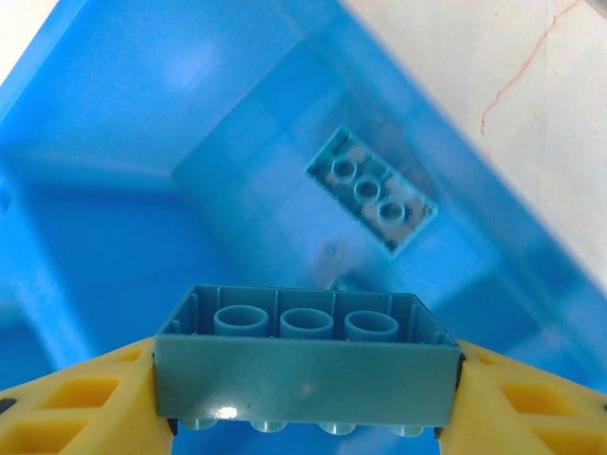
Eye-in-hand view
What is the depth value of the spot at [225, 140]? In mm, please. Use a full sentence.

Measured from the camera, the spot at [225, 140] is 235 millimetres away.

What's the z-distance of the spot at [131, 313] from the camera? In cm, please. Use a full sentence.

The spot at [131, 313] has a depth from the camera of 15.7 centimetres.

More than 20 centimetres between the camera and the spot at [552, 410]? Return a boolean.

False

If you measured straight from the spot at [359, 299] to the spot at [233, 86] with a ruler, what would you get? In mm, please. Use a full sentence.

The vector from the spot at [359, 299] to the spot at [233, 86] has a length of 165 millimetres.

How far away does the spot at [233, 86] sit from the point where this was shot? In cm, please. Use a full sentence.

The spot at [233, 86] is at a depth of 21.5 centimetres.

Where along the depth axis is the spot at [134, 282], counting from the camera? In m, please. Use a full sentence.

Measured from the camera, the spot at [134, 282] is 0.170 metres away.

